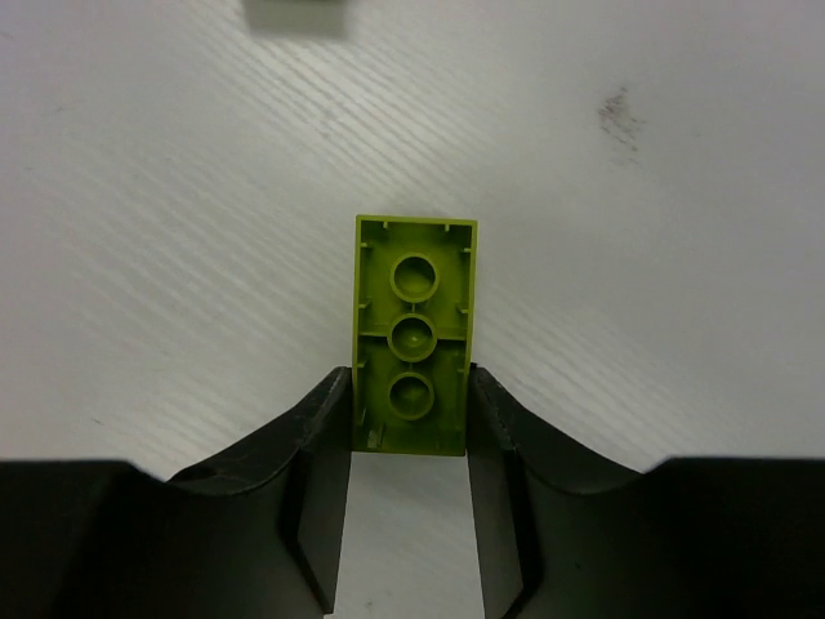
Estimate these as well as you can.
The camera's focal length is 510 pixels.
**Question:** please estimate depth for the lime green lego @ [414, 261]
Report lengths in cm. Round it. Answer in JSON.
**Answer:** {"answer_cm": 14}

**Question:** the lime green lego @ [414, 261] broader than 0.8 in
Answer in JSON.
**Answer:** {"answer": true}

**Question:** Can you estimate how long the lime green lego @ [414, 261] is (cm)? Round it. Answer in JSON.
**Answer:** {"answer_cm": 6}

